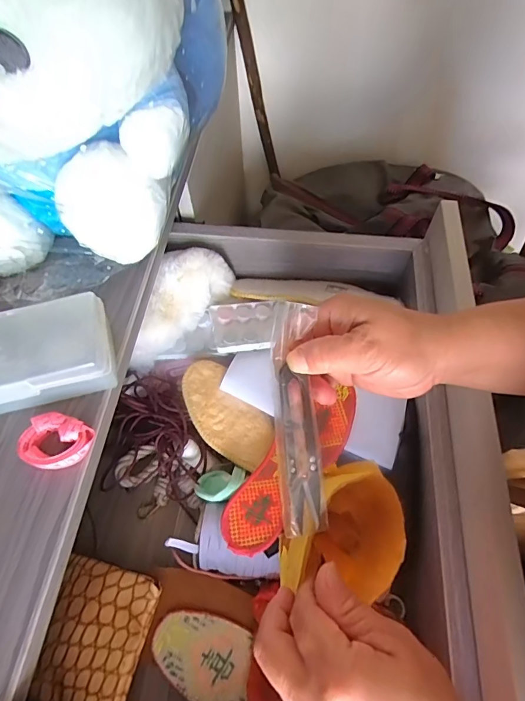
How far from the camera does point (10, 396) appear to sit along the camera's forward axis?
0.301m

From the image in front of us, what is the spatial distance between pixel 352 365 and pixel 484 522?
204 millimetres

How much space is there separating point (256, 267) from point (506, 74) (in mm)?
613

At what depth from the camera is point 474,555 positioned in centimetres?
32.7

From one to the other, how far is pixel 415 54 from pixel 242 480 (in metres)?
0.772

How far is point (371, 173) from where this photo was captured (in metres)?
0.770

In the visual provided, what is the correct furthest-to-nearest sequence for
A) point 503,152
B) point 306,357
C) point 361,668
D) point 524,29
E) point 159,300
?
1. point 503,152
2. point 524,29
3. point 159,300
4. point 306,357
5. point 361,668

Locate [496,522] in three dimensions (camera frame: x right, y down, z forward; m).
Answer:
(0.187, 0.137, 0.329)

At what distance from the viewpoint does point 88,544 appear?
0.463 metres

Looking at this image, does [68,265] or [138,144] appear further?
[68,265]

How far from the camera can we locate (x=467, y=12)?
23.72 inches

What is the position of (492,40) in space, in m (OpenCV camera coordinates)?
(0.372, -0.501, 0.665)

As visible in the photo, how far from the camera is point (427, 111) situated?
2.827 feet

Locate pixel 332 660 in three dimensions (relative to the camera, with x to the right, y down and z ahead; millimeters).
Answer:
(33, 146, 194)

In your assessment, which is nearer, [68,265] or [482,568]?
[482,568]

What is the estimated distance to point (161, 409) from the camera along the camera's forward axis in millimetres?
476

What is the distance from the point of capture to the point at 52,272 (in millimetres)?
386

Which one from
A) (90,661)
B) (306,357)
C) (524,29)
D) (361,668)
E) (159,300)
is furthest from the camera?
(524,29)

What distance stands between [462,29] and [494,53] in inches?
3.64

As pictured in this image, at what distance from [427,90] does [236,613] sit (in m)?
0.937

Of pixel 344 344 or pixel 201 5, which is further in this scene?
pixel 201 5

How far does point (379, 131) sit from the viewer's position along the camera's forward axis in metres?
0.948

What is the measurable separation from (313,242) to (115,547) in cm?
42.7
